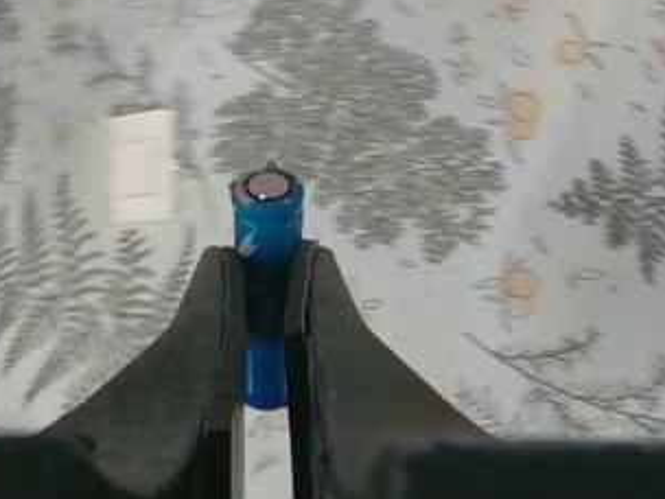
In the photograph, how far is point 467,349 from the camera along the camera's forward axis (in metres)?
0.327

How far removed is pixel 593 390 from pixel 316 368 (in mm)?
231

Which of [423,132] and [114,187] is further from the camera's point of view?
[114,187]

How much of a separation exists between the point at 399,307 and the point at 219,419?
257 mm

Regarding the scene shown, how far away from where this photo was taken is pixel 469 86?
13.17 inches

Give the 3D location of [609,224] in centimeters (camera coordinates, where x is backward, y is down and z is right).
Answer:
(-31.1, -0.9, 8.8)

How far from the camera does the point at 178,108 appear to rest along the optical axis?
38.6 centimetres

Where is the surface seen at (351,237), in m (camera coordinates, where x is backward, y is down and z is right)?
(-0.348, -0.005, 0.006)

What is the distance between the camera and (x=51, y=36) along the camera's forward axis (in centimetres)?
42.1

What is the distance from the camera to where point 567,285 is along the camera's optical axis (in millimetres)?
315

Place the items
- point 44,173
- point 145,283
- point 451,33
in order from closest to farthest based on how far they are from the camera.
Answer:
point 451,33 < point 145,283 < point 44,173

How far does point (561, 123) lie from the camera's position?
32.0cm

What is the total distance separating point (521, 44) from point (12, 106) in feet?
0.775

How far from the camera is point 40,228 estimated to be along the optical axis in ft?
1.349

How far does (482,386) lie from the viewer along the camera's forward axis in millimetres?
323

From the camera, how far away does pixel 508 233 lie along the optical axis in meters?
0.324

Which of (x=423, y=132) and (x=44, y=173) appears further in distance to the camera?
(x=44, y=173)

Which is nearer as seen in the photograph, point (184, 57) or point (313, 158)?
point (313, 158)

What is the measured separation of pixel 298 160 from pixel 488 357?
0.335 ft

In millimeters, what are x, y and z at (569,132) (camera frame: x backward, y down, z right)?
(-318, -39, 79)

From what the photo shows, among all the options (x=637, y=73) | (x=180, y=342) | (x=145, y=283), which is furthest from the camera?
(x=145, y=283)

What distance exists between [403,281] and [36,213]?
0.574ft

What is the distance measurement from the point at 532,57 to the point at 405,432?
0.869ft
